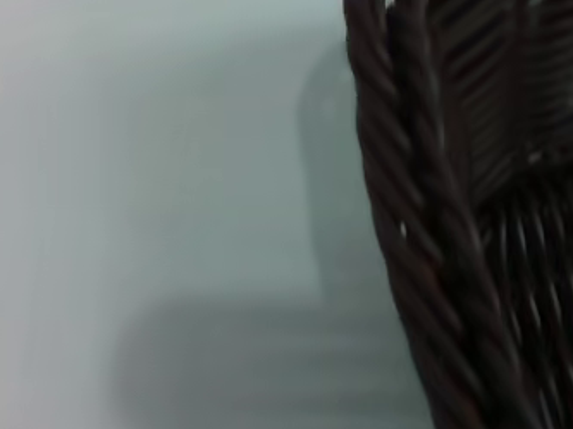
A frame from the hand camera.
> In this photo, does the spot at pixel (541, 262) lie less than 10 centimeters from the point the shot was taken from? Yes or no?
no
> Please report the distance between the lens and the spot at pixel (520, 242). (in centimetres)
Roughly 32.3 centimeters from the viewpoint.
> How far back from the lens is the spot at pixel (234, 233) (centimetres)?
It's about 32.8 centimeters away.
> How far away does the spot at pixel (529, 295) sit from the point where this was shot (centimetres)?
I'd say 31.6 centimeters.
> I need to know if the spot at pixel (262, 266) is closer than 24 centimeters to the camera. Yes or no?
no
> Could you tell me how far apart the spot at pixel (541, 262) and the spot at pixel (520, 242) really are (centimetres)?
About 0.9 centimeters, straight-line.
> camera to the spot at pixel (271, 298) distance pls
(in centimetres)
I'd say 32.1 centimeters.
